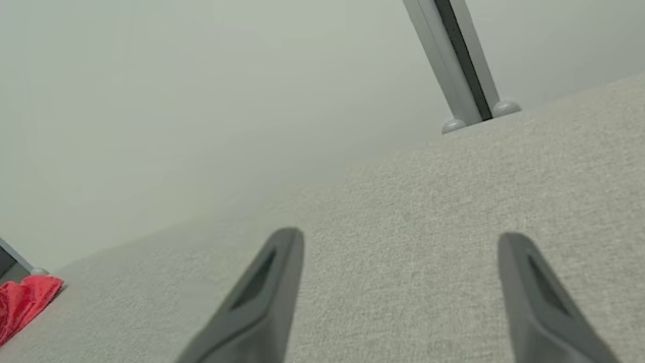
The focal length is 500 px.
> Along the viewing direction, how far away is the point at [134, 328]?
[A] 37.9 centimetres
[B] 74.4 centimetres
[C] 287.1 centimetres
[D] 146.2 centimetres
[A]
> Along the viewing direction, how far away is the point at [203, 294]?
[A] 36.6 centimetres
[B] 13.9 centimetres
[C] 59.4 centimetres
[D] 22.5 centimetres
[A]
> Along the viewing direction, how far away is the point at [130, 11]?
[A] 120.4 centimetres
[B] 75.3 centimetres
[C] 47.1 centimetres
[B]
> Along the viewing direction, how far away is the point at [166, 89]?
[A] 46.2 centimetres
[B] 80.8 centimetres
[B]
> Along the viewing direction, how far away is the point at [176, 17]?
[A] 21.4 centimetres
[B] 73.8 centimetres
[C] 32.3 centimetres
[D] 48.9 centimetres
[B]
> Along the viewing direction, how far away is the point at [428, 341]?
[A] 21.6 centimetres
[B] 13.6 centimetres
[A]
